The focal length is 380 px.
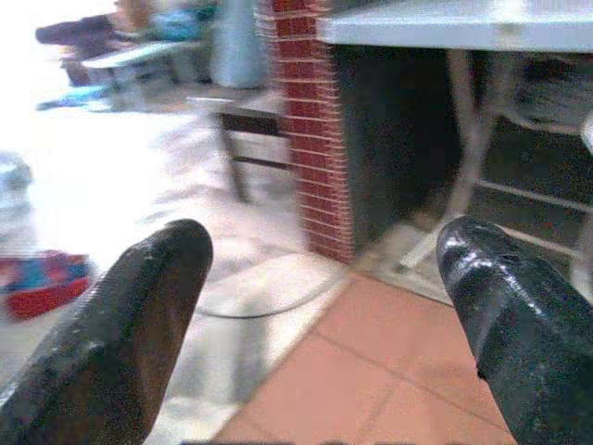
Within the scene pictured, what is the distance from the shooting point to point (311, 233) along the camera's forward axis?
118.8 cm

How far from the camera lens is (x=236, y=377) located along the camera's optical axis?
0.922 meters

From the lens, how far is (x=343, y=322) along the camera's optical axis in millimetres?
1002

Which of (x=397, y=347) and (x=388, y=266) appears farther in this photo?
(x=388, y=266)

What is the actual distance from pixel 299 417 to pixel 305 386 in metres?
0.071

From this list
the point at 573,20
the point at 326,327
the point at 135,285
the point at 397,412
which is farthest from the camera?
the point at 326,327

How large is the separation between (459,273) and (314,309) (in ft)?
3.244

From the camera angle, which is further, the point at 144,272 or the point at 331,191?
the point at 331,191

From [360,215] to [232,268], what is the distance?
45.1cm

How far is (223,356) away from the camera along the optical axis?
97.5 centimetres

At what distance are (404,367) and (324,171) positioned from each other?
1.714 feet

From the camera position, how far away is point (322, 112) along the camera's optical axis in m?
0.910

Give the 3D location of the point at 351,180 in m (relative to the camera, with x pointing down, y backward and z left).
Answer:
(-0.115, -1.037, -0.145)

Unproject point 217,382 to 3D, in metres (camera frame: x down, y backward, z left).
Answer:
(0.390, -0.921, 0.198)

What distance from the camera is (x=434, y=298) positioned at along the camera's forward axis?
1013 mm

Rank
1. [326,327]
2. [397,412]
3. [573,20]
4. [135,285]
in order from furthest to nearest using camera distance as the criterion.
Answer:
[326,327]
[397,412]
[573,20]
[135,285]

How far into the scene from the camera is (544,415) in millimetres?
63

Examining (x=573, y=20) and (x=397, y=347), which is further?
(x=397, y=347)

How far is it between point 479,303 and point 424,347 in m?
0.915

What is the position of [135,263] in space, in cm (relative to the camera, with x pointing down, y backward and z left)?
(0.8, -7.2, 3.1)

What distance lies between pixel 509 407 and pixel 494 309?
0.018m

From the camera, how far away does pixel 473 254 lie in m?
0.084

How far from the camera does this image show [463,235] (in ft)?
0.294
